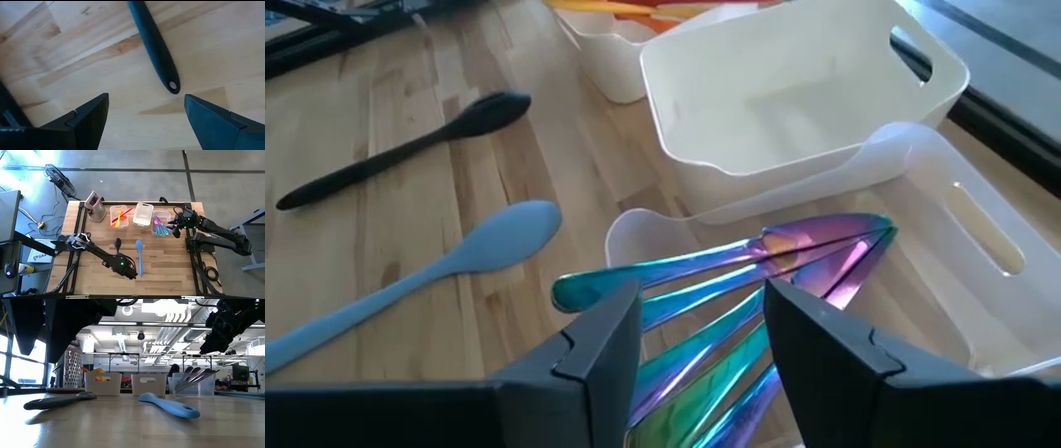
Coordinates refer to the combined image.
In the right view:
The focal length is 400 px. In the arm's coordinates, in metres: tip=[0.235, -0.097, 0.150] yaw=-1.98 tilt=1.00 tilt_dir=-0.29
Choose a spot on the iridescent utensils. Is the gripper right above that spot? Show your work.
Iridescent utensils: pixel (764, 269)
Where the gripper would land: (730, 375)
Offset right in the picture ~ 0.024 m
Offset up in the picture ~ 0.066 m
Picture right, in the arm's axes = (cos(yaw), sin(yaw)) = (cos(-1.98), sin(-1.98)) = (-0.398, -0.917)
Picture up, in the arm's axes = (-sin(yaw), cos(yaw)) = (0.917, -0.398)
Move = offset right * picture right + offset up * picture up = 0.024 * (-0.398, -0.917) + 0.066 * (0.917, -0.398) = (0.051, -0.048) m
New position = tip + move = (0.235, -0.097) + (0.051, -0.048) = (0.286, -0.145) m
Length of the move = sqrt(0.051**2 + (-0.048)**2) = 0.070 m
Lined up (within 0.02 m)? 0.070 >= 0.02, so no
